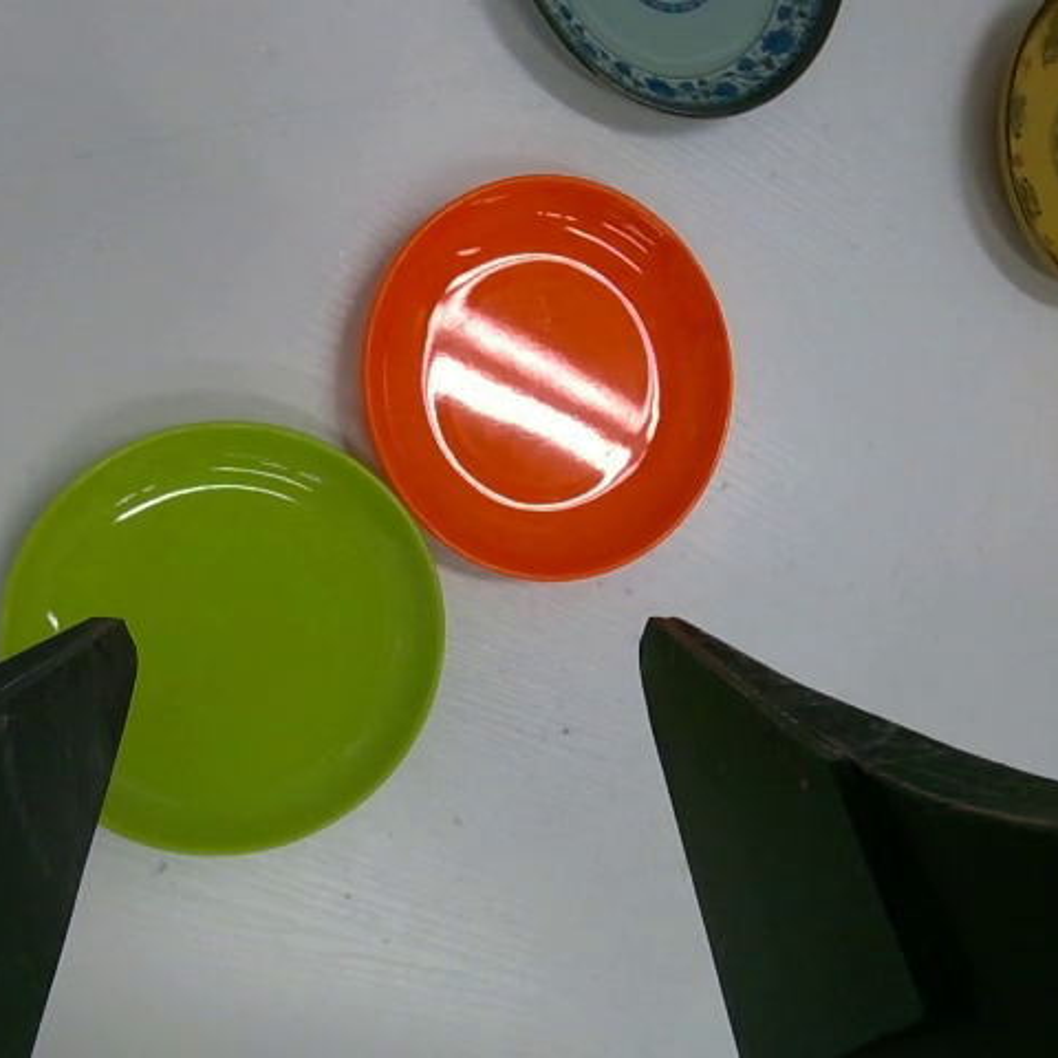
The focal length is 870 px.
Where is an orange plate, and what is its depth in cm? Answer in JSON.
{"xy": [549, 380], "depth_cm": 33.5}
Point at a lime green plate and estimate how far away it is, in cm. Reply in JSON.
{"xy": [270, 578], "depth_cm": 30.8}
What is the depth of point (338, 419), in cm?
31.6
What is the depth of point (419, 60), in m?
0.315
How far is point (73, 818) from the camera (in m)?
0.125
